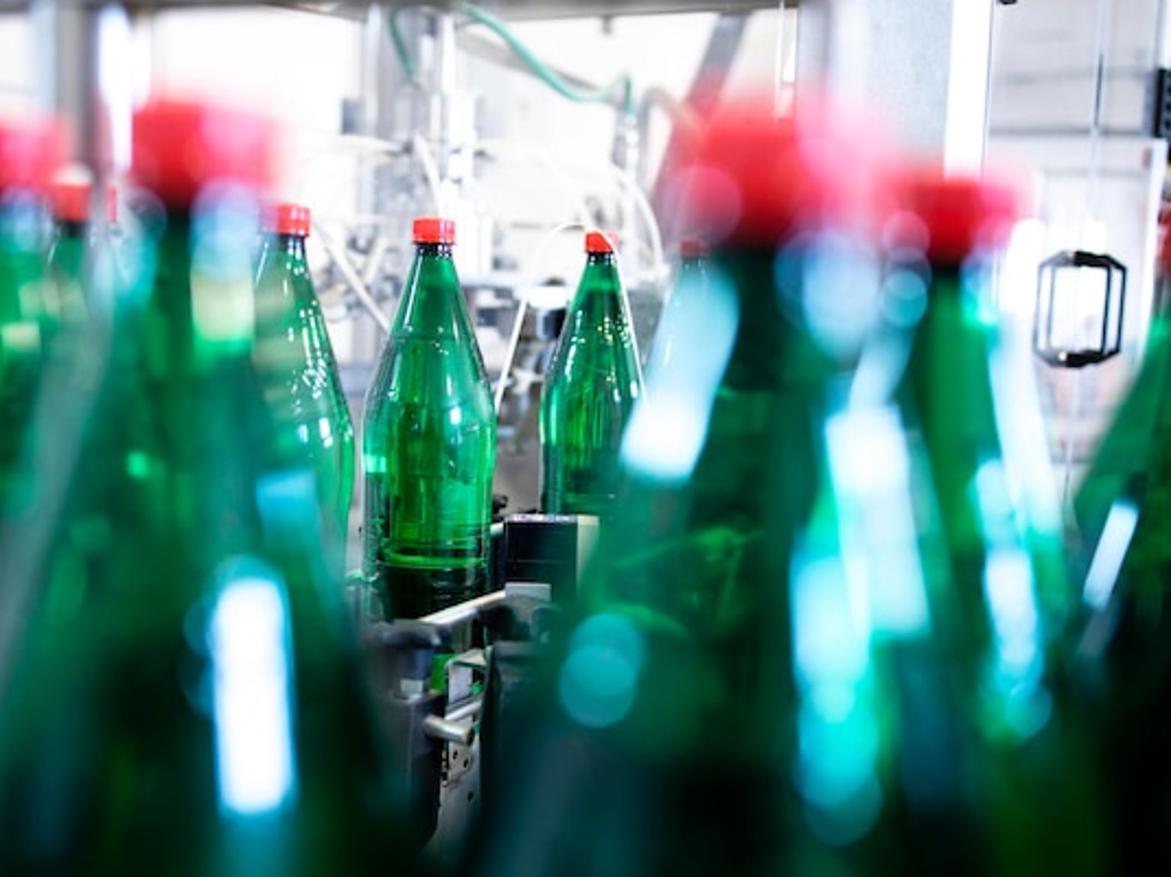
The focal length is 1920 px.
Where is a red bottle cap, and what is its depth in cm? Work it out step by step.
Position in the image: (773, 171)
Edges: (664, 176), (885, 169)
Apparent size = sqrt((885 - 664)**2 + (176 - 169)**2) = 221 px
True size ~ 3.2 cm
Distance from the camera = focal length * true size / apparent size = 1920 * 3.2 / 221 = 27.8 cm
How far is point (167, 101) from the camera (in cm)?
27.3
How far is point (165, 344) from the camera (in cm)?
29.0
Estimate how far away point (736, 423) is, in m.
0.29
